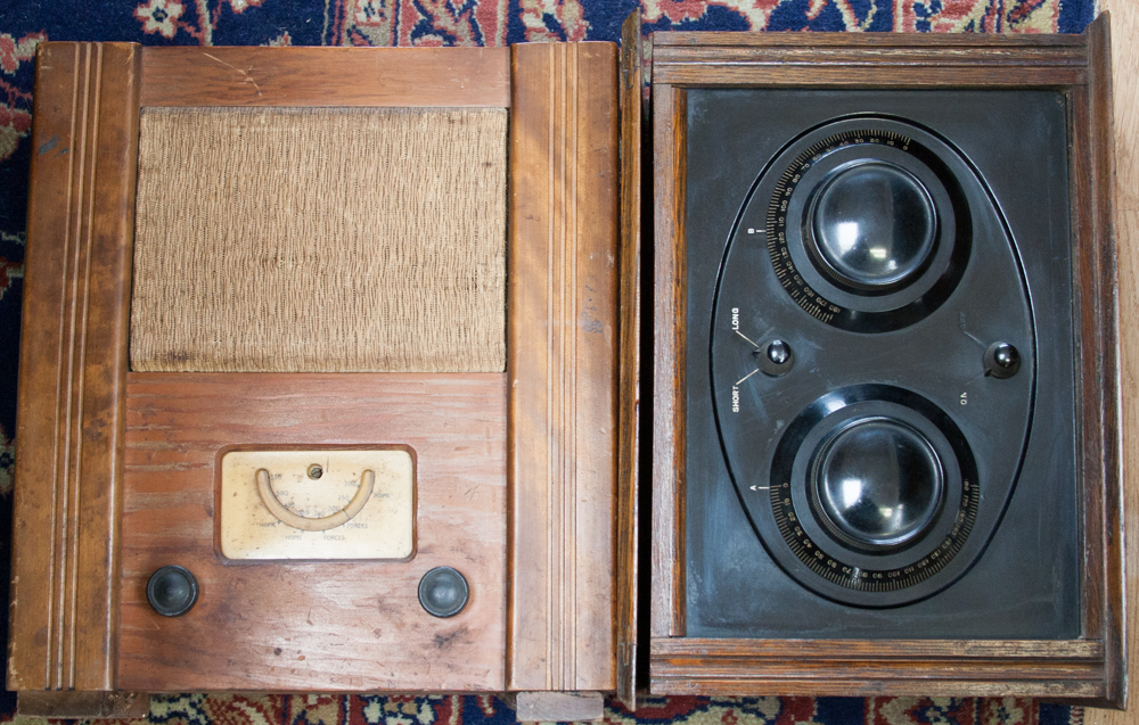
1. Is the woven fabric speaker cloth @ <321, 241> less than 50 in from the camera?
yes
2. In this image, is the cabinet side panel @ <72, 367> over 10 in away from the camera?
yes
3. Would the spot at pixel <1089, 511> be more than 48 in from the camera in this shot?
no
